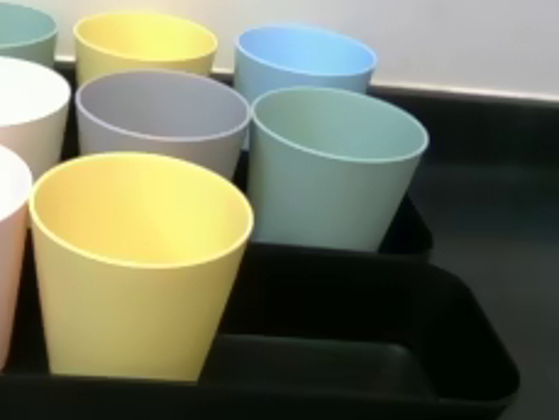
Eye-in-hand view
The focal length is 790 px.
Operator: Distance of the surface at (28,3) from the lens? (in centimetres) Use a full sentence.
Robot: Along the camera's viewing axis, the surface at (28,3) is 45.4 centimeters out.
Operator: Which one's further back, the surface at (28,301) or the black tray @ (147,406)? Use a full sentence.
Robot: Of the surface at (28,301) and the black tray @ (147,406), the one farther from the camera is the surface at (28,301).
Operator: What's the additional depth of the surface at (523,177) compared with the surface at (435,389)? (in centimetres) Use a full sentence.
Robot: The depth of the surface at (523,177) minus the depth of the surface at (435,389) comes out to 20.8 centimeters.
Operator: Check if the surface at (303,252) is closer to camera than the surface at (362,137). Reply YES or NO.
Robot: YES
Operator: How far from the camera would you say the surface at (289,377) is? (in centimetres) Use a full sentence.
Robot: Looking through the camera, the surface at (289,377) is about 33.4 centimeters away.
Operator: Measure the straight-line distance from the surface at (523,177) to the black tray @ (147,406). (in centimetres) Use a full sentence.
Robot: In the real scene, the surface at (523,177) and the black tray @ (147,406) are separated by 35.9 centimeters, point to point.
